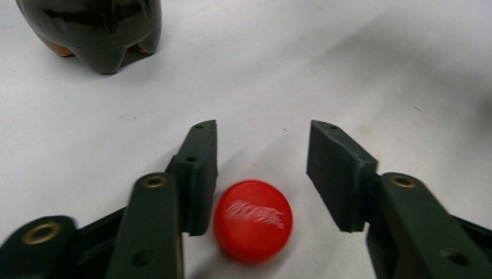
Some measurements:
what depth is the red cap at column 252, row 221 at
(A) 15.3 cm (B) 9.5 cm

B

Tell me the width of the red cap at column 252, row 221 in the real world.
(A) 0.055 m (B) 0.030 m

B

